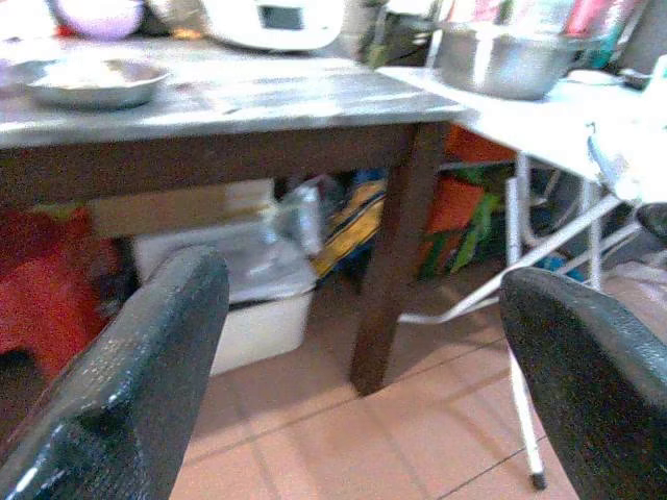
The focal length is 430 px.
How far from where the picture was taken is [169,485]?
0.072 meters

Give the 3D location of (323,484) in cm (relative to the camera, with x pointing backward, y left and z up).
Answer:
(-83.7, 2.3, -47.0)

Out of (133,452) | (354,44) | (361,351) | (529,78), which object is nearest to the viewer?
(133,452)

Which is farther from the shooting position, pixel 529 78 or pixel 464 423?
pixel 464 423

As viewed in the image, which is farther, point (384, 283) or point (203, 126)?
point (384, 283)

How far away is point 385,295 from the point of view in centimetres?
83.7

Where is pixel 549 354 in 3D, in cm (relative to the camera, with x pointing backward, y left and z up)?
(-8.1, -4.1, -2.0)

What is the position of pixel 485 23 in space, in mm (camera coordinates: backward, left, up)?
(-879, -314, 471)

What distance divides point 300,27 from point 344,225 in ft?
1.515

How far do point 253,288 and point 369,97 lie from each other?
1.610 feet

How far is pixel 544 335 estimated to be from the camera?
8.3 centimetres

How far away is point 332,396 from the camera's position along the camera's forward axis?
1.009 m

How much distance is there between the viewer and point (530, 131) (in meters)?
0.612

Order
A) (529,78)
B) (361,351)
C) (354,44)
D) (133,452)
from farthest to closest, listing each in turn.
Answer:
1. (354,44)
2. (361,351)
3. (529,78)
4. (133,452)

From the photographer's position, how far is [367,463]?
883 mm

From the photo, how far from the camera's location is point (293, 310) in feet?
3.329

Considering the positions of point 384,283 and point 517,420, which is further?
point 517,420

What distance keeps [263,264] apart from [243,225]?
13.1cm

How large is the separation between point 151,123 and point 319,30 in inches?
21.53

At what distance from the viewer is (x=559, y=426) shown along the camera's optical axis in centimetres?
7.8

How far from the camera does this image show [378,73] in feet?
2.502

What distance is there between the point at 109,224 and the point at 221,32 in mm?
467
